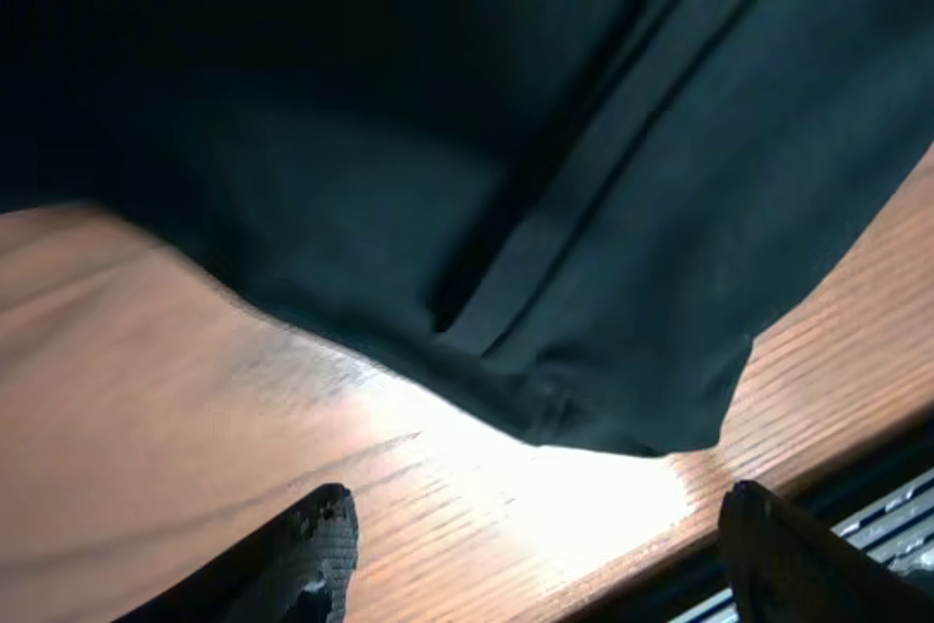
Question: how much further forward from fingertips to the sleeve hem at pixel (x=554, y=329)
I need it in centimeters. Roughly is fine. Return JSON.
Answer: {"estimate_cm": 7}

